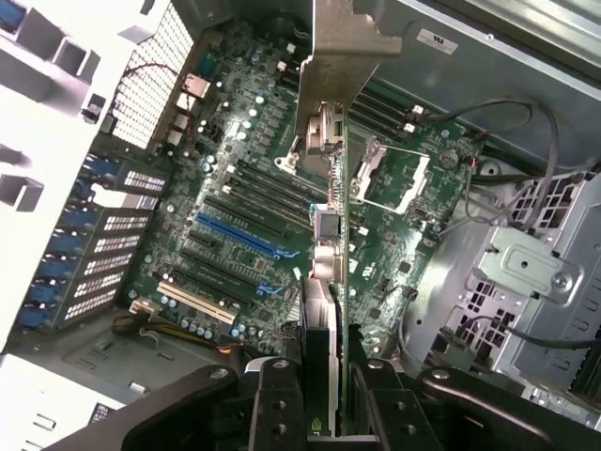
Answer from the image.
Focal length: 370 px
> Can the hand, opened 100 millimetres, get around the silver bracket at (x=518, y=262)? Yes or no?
yes
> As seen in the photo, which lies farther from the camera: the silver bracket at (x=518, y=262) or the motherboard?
Comparing the motherboard and the silver bracket at (x=518, y=262), the more distant object is the motherboard.
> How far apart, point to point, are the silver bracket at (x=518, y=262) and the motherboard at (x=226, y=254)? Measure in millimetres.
The silver bracket at (x=518, y=262) and the motherboard at (x=226, y=254) are 277 millimetres apart.
